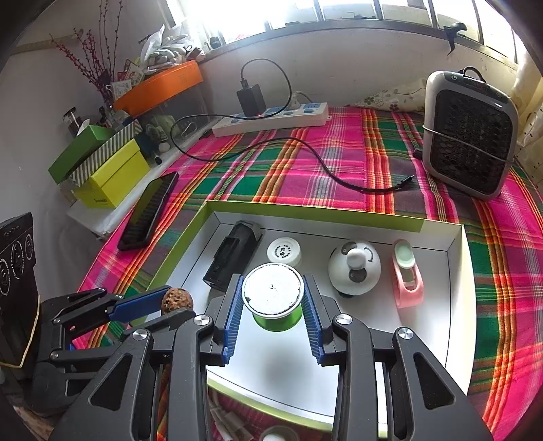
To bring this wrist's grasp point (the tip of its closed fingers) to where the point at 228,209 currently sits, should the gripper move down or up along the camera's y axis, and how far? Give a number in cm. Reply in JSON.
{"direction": "up", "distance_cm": 5.5}

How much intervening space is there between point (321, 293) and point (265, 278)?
61 mm

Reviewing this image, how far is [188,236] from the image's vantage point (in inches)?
7.49

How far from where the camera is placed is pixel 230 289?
4.01 inches

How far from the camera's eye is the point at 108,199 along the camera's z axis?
1.174 feet

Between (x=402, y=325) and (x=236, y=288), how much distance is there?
117mm

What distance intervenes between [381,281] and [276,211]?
4.16 inches

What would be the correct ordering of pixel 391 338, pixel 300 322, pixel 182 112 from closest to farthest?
pixel 391 338 → pixel 300 322 → pixel 182 112

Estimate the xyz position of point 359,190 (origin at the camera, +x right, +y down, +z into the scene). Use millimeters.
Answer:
(97, -41, 208)

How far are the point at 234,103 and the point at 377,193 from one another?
0.515 metres

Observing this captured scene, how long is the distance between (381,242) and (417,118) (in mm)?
338

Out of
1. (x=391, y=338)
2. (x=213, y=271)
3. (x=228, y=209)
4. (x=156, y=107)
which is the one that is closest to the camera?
(x=391, y=338)

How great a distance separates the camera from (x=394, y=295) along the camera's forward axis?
128 mm

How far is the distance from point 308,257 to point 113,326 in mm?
236

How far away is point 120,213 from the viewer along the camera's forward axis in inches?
13.81

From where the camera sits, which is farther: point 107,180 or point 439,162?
point 107,180

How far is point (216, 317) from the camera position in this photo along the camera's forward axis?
82 millimetres

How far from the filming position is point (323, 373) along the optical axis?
11.0cm

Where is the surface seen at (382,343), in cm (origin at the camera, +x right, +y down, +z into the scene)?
(4.5, 4.6, 6.5)

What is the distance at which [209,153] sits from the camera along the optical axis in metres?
0.384

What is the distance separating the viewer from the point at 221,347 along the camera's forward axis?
69 mm

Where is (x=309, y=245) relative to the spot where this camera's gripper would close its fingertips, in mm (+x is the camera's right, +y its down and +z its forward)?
(34, -21, 51)

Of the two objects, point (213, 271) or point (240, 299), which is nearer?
point (240, 299)

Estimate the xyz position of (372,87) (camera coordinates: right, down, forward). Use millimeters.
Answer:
(234, -320, 352)

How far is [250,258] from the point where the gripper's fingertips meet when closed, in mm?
63

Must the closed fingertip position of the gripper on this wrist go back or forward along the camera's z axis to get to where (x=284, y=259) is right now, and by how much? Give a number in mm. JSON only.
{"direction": "forward", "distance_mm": 28}

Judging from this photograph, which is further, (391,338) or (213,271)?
(213,271)
